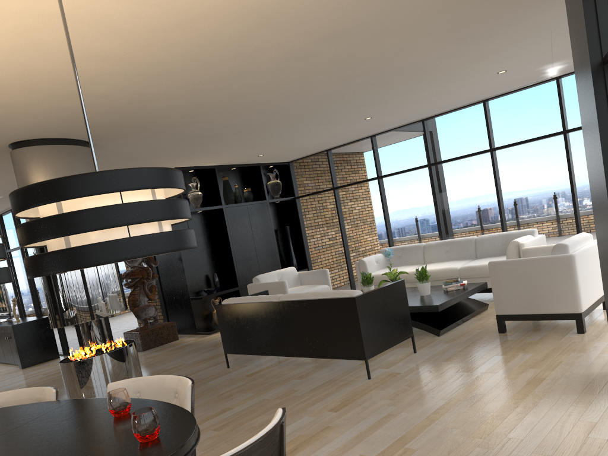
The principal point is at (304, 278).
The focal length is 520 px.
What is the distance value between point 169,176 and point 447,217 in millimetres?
7120

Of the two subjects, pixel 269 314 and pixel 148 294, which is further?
pixel 148 294

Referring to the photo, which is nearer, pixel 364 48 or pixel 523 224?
pixel 364 48

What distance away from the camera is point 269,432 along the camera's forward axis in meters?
1.67

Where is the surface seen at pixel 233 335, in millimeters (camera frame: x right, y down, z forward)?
(-791, 642, 5846)

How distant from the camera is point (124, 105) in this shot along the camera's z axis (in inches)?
178

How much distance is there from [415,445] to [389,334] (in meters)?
1.78

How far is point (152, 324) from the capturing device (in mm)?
8652

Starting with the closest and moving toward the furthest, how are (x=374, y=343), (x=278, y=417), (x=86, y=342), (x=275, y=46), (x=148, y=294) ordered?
1. (x=278, y=417)
2. (x=275, y=46)
3. (x=374, y=343)
4. (x=86, y=342)
5. (x=148, y=294)

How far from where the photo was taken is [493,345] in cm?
497

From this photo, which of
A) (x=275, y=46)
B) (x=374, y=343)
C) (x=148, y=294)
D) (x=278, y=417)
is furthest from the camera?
(x=148, y=294)

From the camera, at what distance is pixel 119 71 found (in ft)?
12.1

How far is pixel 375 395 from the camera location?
420cm

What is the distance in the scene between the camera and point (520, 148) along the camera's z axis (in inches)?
286

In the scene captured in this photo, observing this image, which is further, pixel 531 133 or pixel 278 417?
pixel 531 133

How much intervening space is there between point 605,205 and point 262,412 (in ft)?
9.47

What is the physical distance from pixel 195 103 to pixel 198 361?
3283mm

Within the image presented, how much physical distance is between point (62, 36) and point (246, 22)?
1077 millimetres

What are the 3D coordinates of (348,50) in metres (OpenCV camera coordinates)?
(0.35, -1.81, 4.16)

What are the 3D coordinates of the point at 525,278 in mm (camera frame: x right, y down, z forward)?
(2148, -1, 5076)

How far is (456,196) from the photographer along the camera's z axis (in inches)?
316

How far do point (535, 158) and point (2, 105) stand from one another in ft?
20.8

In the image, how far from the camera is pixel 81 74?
3620mm
